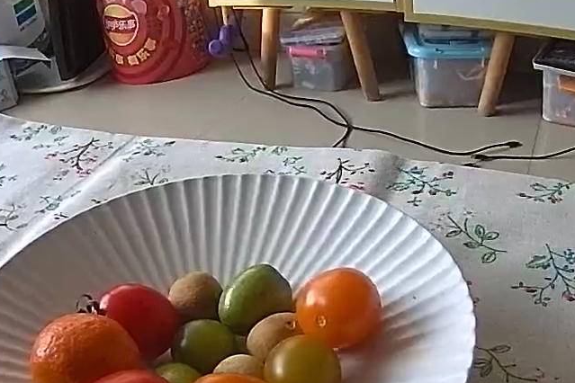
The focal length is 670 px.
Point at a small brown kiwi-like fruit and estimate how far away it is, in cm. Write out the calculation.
Location: (274, 329)
Edges: (249, 352), (294, 315)
Span in pixels = sqrt((294 - 249)^2 + (352 - 315)^2) = 58 px
Real span: about 2.3 cm
Distance from the camera = focal length * real span / span in pixels = 670 * 2.3 / 58 = 26.6 cm
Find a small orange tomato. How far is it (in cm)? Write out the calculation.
Location: (338, 308)
Edges: (297, 322), (378, 295)
Span in pixels = sqrt((378 - 297)^2 + (322 - 295)^2) = 85 px
Real span: about 3.2 cm
Distance from the camera = focal length * real span / span in pixels = 670 * 3.2 / 85 = 25.2 cm
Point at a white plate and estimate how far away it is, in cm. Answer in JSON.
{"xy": [229, 223], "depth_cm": 33.0}
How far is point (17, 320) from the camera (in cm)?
27.9
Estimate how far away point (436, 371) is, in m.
0.229
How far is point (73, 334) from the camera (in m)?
0.230
